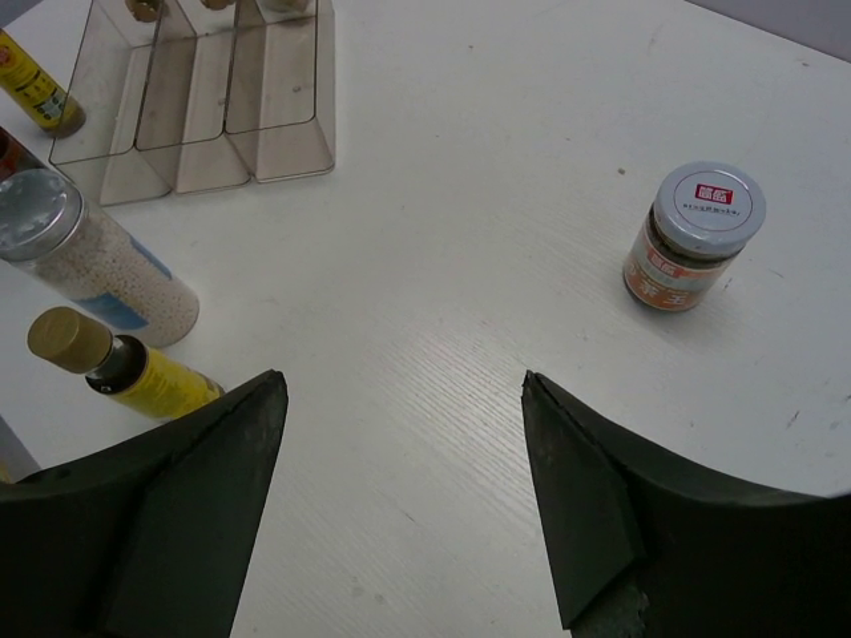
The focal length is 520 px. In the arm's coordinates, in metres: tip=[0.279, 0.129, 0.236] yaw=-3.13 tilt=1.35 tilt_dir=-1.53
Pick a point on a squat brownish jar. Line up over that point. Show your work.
Squat brownish jar: pixel (708, 212)
Spot straight below the gripper: (451, 499)
Error right in the image ≈ 0.160 m
Error up in the image ≈ 0.145 m
Image right, in the arm's axes = (cos(yaw), sin(yaw)) = (cos(-3.13), sin(-3.13)) = (-1.000, -0.012)
Image up, in the arm's axes = (-sin(yaw), cos(yaw)) = (0.012, -1.000)
Move = error right × image right + error up × image up = 0.160 × (-1.000, -0.012) + 0.145 × (0.012, -1.000) = (-0.158, -0.147) m
New position = tip + move = (0.279, 0.129) + (-0.158, -0.147) = (0.121, -0.018) m
Length of the move = √((-0.158)² + (-0.147)²) = 0.216 m
Lined up already (within 0.02 m)? 0.216 ≥ 0.02, so no
